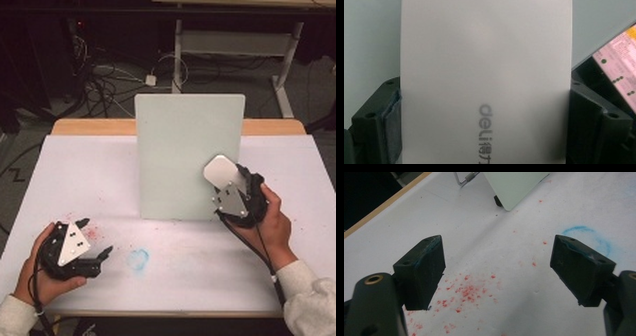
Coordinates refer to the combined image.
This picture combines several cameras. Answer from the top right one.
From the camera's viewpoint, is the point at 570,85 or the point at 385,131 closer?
the point at 385,131

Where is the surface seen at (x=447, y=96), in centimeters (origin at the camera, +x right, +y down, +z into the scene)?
(-1.6, 0.6, 8.7)

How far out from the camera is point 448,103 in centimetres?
8.7

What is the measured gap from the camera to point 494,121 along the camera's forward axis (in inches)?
3.50

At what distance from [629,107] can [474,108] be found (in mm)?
1623

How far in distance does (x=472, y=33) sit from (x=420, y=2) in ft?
0.074

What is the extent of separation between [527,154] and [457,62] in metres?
0.044

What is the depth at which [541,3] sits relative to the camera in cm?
8.9

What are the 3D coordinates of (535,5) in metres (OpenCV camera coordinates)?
(0.017, -0.028, 0.089)

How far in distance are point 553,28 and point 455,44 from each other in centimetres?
3.7

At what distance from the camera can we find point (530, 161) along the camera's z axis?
9.1cm

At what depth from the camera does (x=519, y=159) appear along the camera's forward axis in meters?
0.091

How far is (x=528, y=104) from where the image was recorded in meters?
0.090

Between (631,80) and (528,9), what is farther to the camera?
(631,80)

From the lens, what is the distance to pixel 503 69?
0.290 feet

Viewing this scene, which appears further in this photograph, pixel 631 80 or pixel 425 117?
pixel 631 80

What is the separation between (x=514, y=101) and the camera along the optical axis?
89 millimetres
